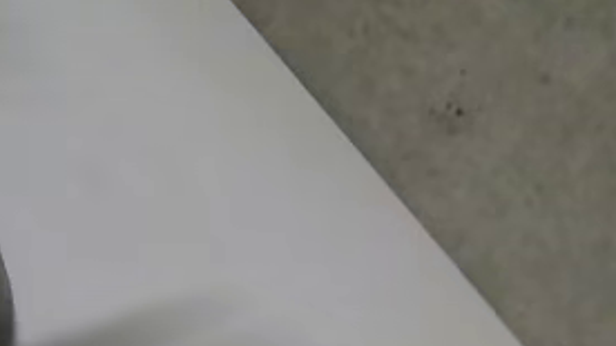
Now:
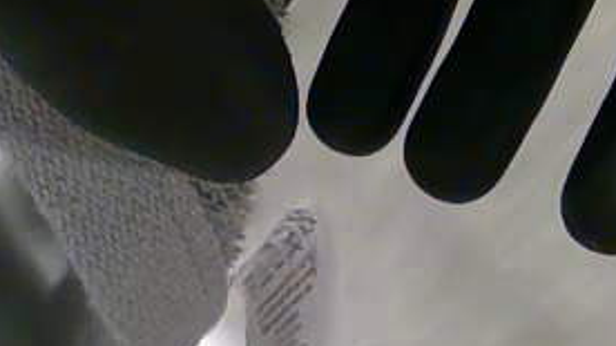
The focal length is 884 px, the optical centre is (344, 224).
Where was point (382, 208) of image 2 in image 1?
[575, 117]
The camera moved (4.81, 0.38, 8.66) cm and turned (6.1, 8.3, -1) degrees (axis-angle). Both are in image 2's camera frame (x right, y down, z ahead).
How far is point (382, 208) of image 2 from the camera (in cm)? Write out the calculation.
Match in image 1: (575, 117)
Lens distortion: small
Without the rotation = (575, 117) rotated by (-6.1, -8.3, 1) degrees = (442, 216)
Disparity in x = 442 - 382 = 60 px
Pixels from centre = 442 - 344 = 98 px
Depth = (focal length · move right - pixels from centre · move ahead) / disparity = (884 · 4.81 - 98 · 8.66) / 60 = (4252.04 - 848.68) / 60 = 3403.36 / 60 = 56.7 cm
